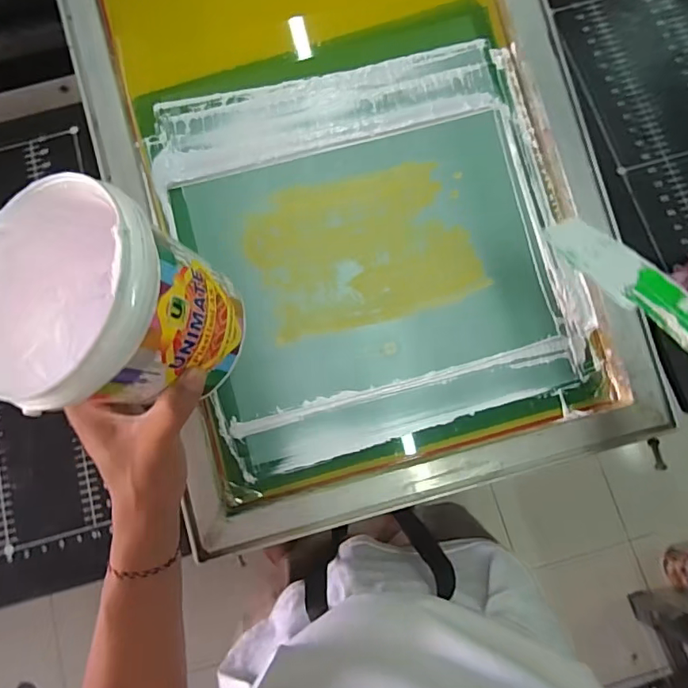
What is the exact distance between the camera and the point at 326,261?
19.44 inches

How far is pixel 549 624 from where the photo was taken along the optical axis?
505 mm

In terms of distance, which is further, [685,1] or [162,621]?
[685,1]

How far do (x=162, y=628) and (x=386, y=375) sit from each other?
284 millimetres

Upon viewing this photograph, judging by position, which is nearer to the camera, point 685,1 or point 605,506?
point 685,1

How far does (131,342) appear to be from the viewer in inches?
9.90

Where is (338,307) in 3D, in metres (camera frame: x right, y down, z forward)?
(-0.008, -0.038, 0.495)

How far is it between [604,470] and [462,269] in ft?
3.561

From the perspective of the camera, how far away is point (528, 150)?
52.1cm

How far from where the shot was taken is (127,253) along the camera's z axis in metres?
0.237

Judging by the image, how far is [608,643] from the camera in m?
1.253

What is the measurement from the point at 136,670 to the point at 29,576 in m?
0.293

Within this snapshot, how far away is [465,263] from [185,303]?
0.314m

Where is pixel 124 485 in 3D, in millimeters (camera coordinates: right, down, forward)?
(-145, 91, 320)

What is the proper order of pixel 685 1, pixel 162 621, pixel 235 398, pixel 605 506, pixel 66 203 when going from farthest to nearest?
pixel 605 506, pixel 685 1, pixel 235 398, pixel 162 621, pixel 66 203

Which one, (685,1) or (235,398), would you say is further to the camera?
(685,1)

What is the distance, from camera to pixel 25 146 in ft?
2.020

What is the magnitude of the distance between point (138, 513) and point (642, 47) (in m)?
0.820

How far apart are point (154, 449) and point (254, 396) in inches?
7.24

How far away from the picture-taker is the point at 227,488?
482mm

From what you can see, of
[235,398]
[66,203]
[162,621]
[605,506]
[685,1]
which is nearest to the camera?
[66,203]

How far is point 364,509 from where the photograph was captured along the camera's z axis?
0.477 meters

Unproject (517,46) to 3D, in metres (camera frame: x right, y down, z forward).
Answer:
(0.173, -0.304, 0.516)
